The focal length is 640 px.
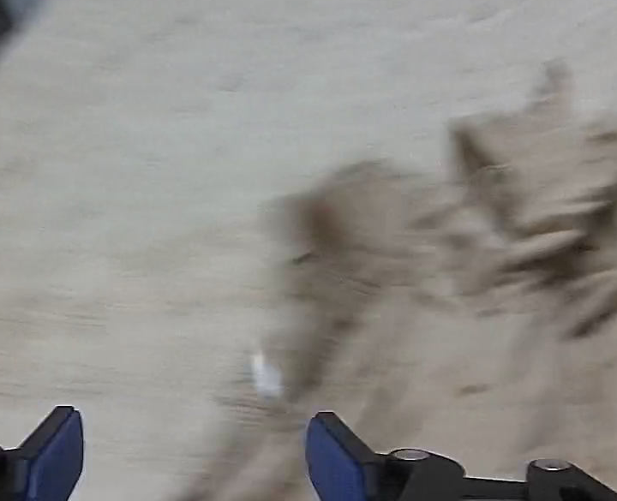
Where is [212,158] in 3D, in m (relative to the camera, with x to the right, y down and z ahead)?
(-0.083, -0.082, 0.555)

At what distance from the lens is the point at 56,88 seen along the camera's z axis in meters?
0.731

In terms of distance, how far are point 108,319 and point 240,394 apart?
0.392 ft

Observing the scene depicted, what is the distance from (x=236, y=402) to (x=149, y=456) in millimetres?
58

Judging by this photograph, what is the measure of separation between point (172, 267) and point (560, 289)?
10.47 inches

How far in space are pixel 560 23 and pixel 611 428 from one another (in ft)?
1.889

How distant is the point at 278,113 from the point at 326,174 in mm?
123

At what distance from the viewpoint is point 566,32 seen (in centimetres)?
70.8

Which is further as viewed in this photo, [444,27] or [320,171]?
[444,27]

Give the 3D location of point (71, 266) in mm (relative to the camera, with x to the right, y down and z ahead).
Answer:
(-180, 12, 464)

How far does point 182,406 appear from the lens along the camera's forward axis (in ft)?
1.165

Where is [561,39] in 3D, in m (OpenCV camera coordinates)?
(0.308, -0.247, 0.692)

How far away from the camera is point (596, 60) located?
0.646m

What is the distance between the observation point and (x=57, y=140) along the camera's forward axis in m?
0.625

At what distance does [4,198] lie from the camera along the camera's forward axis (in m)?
0.556

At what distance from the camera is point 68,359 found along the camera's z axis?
394 millimetres

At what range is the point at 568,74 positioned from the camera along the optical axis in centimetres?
62.2

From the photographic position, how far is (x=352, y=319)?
14.80 inches

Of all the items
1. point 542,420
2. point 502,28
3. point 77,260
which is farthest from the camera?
point 502,28

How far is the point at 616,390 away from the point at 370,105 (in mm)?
353

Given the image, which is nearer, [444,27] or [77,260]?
[77,260]

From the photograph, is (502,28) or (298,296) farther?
(502,28)

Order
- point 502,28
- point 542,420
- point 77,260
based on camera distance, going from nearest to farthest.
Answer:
point 542,420 → point 77,260 → point 502,28
